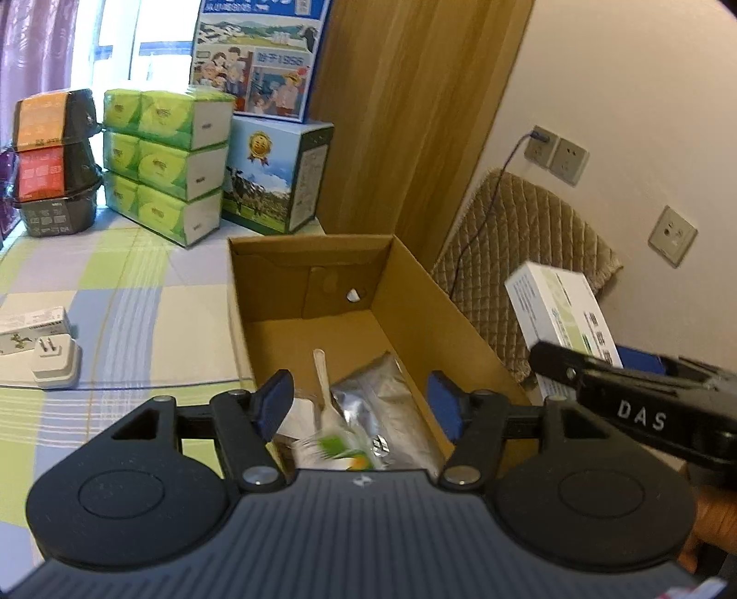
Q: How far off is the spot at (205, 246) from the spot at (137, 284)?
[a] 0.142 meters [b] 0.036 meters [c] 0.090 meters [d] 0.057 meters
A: [a]
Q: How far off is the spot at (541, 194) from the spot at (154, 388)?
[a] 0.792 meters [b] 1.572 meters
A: [a]
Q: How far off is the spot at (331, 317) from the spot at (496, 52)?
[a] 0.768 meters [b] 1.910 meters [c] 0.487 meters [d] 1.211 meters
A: [a]
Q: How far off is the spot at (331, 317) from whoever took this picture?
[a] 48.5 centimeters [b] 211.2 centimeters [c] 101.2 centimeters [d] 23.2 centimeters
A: [a]
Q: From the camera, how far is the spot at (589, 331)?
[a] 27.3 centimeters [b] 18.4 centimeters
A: [b]
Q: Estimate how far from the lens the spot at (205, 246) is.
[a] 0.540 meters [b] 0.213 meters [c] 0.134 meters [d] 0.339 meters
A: [a]
